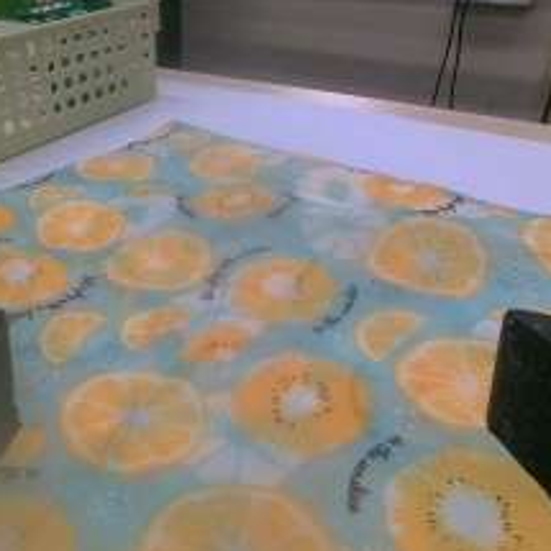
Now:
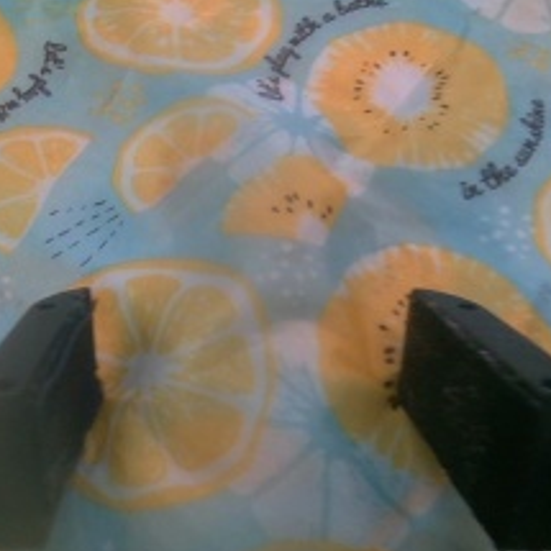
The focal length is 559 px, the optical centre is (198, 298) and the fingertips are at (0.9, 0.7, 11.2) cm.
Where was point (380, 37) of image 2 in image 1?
[268, 263]
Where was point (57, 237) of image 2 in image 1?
[85, 358]
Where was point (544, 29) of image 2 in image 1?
[355, 256]
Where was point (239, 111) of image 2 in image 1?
[188, 307]
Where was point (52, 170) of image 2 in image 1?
[84, 330]
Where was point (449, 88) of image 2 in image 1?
[304, 284]
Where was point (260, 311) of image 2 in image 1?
[199, 391]
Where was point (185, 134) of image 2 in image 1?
[158, 318]
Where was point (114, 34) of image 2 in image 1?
[123, 275]
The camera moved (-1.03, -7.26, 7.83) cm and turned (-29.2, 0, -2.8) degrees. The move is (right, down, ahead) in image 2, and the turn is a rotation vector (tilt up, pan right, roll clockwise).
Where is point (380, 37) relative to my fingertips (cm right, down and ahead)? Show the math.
Same point in image 1: (268, 263)
Lens distortion: small
Corrected for the turn = (268, 263) rotated by (29.2, 0, 2.8) degrees = (291, -57)
Shift in y = -57 - 37 = -94 px
Pixels from centre = -57 - 298 = -355 px
Depth = (focal length * move down - pixels from centre * move ahead) / shift = (559 * (-7.26) - (-355) * 7.83) / (-94) = (-4058.34 - (-2779.65)) / (-94) = -1278.69 / (-94) = 13.6 cm
Right of the camera = (x - centre x) * depth / focal length = (380 - 198) * 13.6 / 559 = 4.4 cm
Down from the camera = (y - centre y) * depth / focal length = (37 - 298) * 13.6 / 559 = -6.3 cm
Offset = (right, down, depth) - fingertips = (4.4, -6.3, 13.6) - (0.9, 0.7, 11.2) = (3.5, -7.0, 2.4) cm
If I closed now, would that point be between the fingertips? no
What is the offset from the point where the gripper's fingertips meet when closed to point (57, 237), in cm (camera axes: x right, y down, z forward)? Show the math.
Same point in image 1: (85, 358)
Lens distortion: small
Corrected for the turn = (85, 358) rotated by (29.2, 0, 2.8) degrees = (80, 54)
Shift in y = 54 - 237 = -183 px
Pixels from centre = 54 - 298 = -244 px
Depth = (focal length * move down - pixels from centre * move ahead) / shift = (559 * (-7.26) - (-244) * 7.83) / (-183) = (-4058.34 - (-1910.52)) / (-183) = -2147.82 / (-183) = 11.7 cm
Right of the camera = (x - centre x) * depth / focal length = (57 - 198) * 11.7 / 559 = -3.0 cm
Down from the camera = (y - centre y) * depth / focal length = (237 - 298) * 11.7 / 559 = -1.3 cm
Offset = (right, down, depth) - fingertips = (-3.0, -1.3, 11.7) - (0.9, 0.7, 11.2) = (-3.9, -2.0, 0.5) cm
If I closed now, would that point be between the fingertips? maybe
